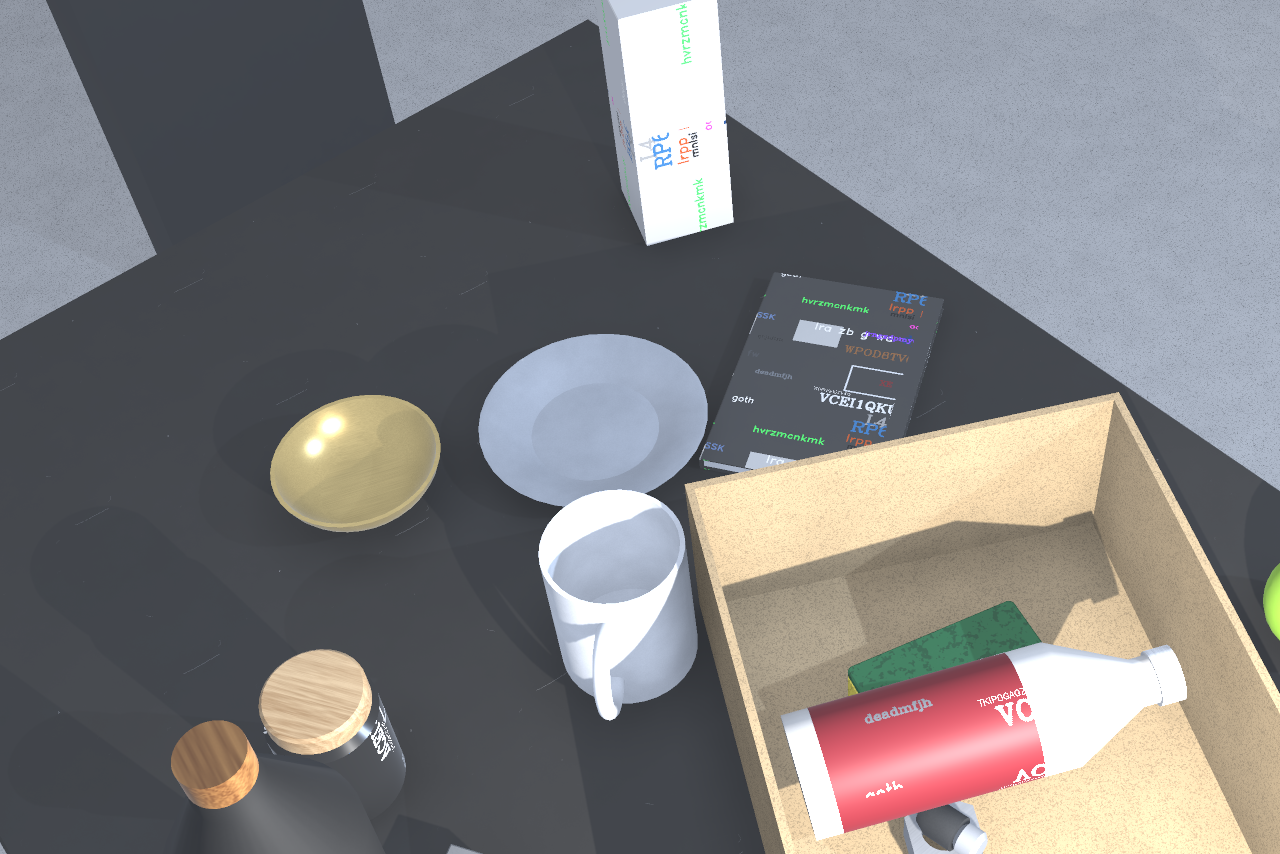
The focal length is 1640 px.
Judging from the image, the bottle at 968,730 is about 208 millimeters long.
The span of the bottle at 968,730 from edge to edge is 67 millimeters.
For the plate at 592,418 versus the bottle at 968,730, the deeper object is the plate.
